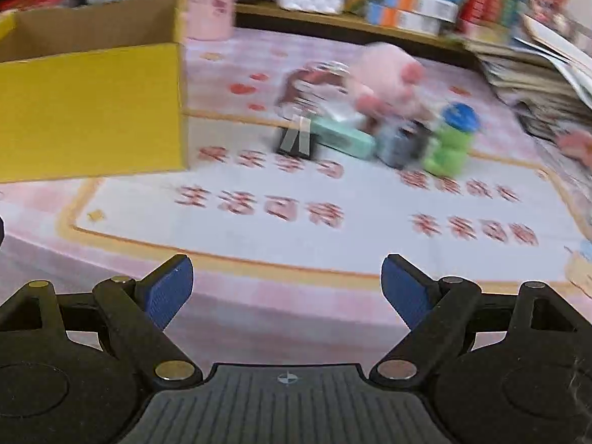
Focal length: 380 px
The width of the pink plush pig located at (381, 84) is 3.0in.
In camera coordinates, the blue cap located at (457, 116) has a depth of 13.0in.
